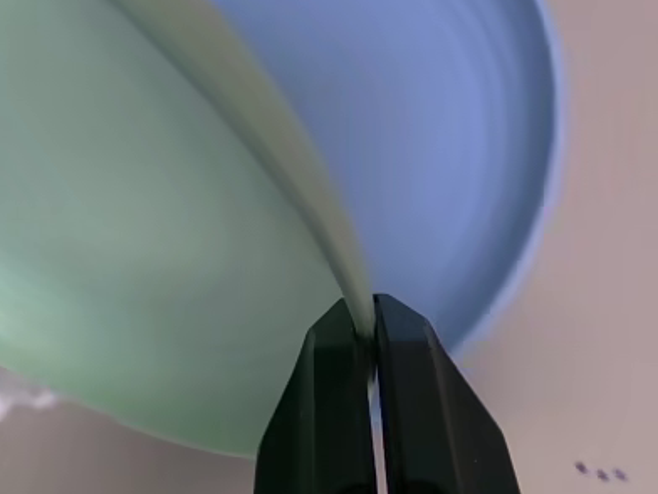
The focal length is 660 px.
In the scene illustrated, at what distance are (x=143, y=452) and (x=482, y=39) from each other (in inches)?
7.28

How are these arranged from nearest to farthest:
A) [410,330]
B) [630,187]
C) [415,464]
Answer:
[415,464] < [410,330] < [630,187]

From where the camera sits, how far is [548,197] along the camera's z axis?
198 millimetres

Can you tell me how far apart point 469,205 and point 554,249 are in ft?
0.09

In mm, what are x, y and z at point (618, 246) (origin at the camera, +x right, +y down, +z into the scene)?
(84, 0, 192)

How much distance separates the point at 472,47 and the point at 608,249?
74 mm

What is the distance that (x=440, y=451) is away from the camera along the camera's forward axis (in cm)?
8.7

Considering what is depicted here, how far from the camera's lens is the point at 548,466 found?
0.641 ft

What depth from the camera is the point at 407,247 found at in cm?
20.9

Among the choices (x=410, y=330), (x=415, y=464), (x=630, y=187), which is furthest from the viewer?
(x=630, y=187)

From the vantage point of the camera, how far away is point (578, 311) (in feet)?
0.64

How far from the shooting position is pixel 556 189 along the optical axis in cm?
19.7

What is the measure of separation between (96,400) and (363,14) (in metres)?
0.15

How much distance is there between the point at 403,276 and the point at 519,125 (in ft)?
0.19

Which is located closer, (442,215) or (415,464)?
(415,464)

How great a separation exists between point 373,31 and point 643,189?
0.10m

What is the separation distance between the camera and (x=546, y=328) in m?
0.20

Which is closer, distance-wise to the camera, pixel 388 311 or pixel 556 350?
pixel 388 311

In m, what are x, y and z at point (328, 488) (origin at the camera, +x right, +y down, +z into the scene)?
(0.000, 0.031, 0.083)

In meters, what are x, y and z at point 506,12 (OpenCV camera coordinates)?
(0.054, -0.071, 0.205)

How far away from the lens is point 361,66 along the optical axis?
8.67 inches

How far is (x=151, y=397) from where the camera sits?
0.606ft

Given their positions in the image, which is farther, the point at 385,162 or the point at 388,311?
the point at 385,162
